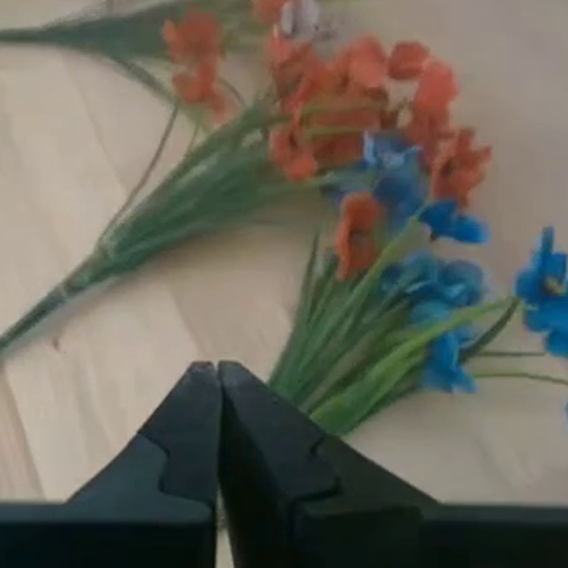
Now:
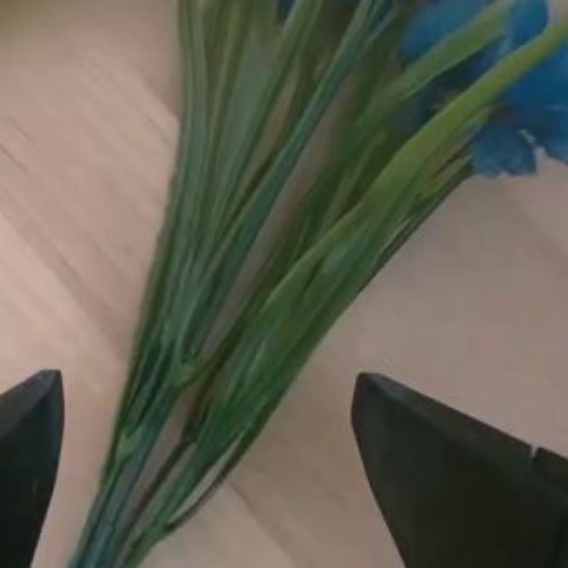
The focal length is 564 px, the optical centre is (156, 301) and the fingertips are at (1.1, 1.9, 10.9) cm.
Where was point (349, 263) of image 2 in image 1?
[354, 405]
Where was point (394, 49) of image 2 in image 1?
[403, 321]
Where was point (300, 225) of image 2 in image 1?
[337, 388]
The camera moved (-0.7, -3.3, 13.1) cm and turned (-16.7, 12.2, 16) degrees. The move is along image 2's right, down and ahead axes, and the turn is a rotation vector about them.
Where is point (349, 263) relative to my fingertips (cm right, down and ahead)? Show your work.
In image 1: (354, 405)
Lens distortion: small
Corrected for the turn = (354, 405) rotated by (16.7, -12.2, -16) degrees = (225, 200)
Parallax in x = 225 - 349 = -124 px
Pixels from centre = 225 - 156 = 69 px
Depth = (focal length * move right - pixels from centre * move ahead) / parallax = (564 * (-0.7) - 69 * 13.1) / (-124) = (-394.8 - 903.9) / (-124) = -1298.7 / (-124) = 10.5 cm
Right of the camera = (x - centre x) * depth / focal length = (349 - 156) * 10.5 / 564 = 3.6 cm
Down from the camera = (y - centre y) * depth / focal length = (263 - 301) * 10.5 / 564 = -0.7 cm
Offset = (right, down, depth) - fingertips = (3.6, -0.7, 10.5) - (1.1, 1.9, 10.9) = (2.5, -2.6, -0.4) cm
If I closed now, would that point be between the fingertips? no
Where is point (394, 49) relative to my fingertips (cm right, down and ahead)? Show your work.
In image 1: (403, 321)
Lens distortion: small
Corrected for the turn = (403, 321) rotated by (16.7, -12.2, -16) degrees = (252, 107)
Parallax in x = 252 - 394 = -142 px
Pixels from centre = 252 - 156 = 96 px
Depth = (focal length * move right - pixels from centre * move ahead) / parallax = (564 * (-0.7) - 96 * 13.1) / (-142) = (-394.8 - 1257.6) / (-142) = -1652.4 / (-142) = 11.6 cm
Right of the camera = (x - centre x) * depth / focal length = (394 - 156) * 11.6 / 564 = 4.9 cm
Down from the camera = (y - centre y) * depth / focal length = (49 - 301) * 11.6 / 564 = -5.2 cm
Offset = (right, down, depth) - fingertips = (4.9, -5.2, 11.6) - (1.1, 1.9, 10.9) = (3.8, -7.1, 0.7) cm
If I closed now, would that point be between the fingertips? no
